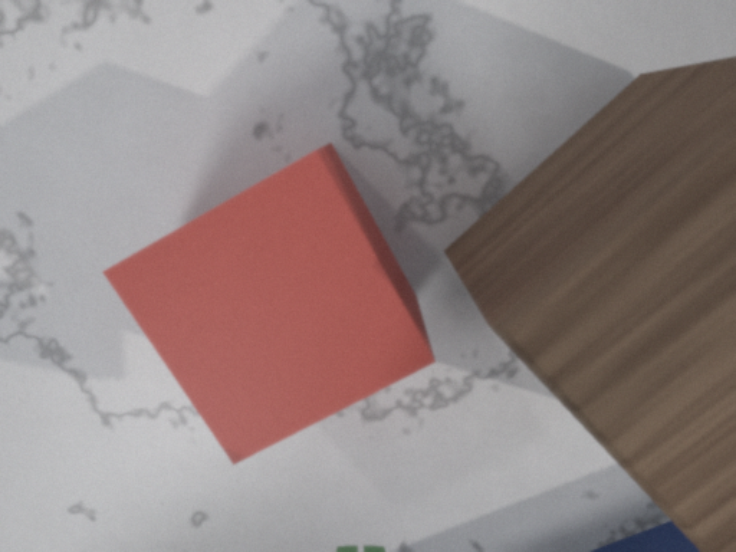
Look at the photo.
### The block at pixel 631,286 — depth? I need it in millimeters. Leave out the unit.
62

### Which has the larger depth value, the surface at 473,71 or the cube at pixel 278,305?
surface at 473,71

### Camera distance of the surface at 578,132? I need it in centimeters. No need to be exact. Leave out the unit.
10

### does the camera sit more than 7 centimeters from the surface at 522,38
yes

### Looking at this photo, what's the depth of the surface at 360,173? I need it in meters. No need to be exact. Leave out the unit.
0.10

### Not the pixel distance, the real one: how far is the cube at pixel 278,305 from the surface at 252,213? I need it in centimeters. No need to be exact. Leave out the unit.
1

